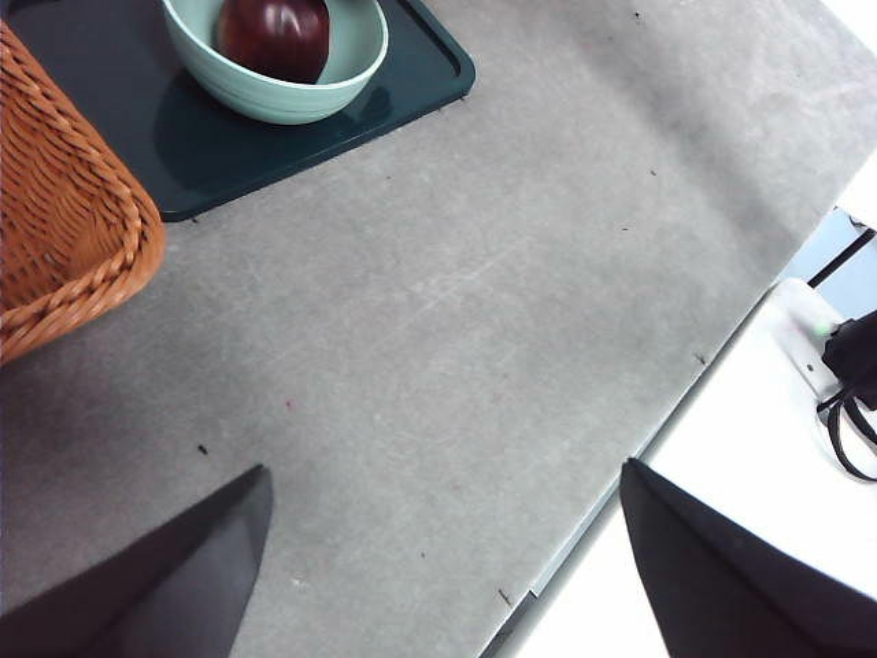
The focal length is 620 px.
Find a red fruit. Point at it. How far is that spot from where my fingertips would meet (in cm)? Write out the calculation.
Where the fingertips would meet: pixel (454, 479), depth ≈ 12.3 cm
Red fruit: pixel (276, 37), depth ≈ 33.2 cm
Forward = object depth - fingertip depth = 33.2 - 12.3 = 20.9 cm
Right of the fingertips ≈ -9.3 cm
Down from the fingertips ≈ -18.5 cm
Total distance = √(forward² + right² + down²) = √(20.9² + (-9.3)² + (-18.5)²) = 29.4 cm
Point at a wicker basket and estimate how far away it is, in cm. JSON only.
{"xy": [80, 225], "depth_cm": 26.3}
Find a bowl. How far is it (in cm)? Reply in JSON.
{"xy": [254, 95], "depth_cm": 31.9}
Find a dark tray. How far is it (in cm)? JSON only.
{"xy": [196, 154], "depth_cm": 33.9}
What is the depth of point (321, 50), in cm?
35.0
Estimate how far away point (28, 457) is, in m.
0.252
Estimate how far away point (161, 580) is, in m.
0.083
